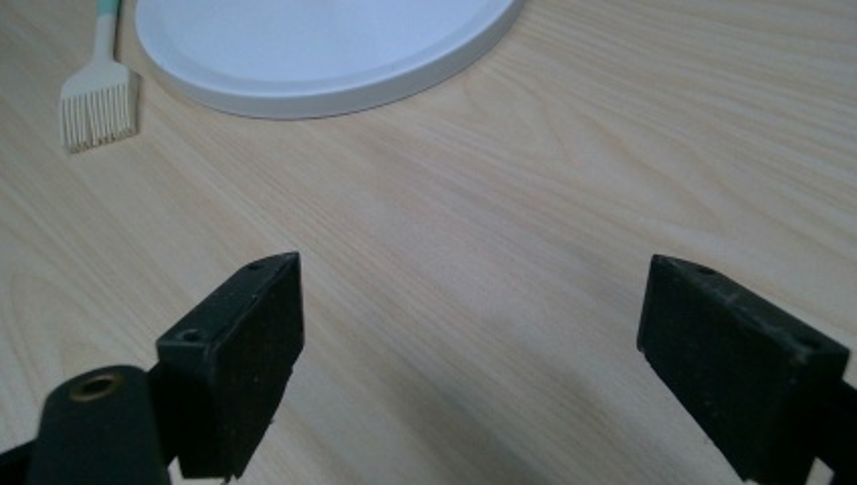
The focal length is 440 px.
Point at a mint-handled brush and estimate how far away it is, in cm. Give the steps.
Location: (100, 91)
Endpoints: (73, 75), (137, 78)
Size in pixels = sqrt((137 - 73)^2 + (78 - 75)^2) = 64 px
Physical size: about 3.0 cm
Depth = focal length * physical size / size in pixels = 440 * 3.0 / 64 = 20.6 cm
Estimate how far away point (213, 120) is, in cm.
19.3
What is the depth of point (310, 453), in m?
0.120
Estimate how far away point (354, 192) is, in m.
0.166
